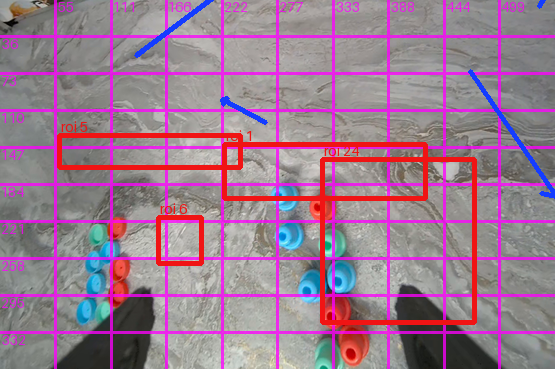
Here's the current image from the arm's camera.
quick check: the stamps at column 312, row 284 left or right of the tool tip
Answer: right
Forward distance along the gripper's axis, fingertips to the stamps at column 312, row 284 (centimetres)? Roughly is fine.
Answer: 11
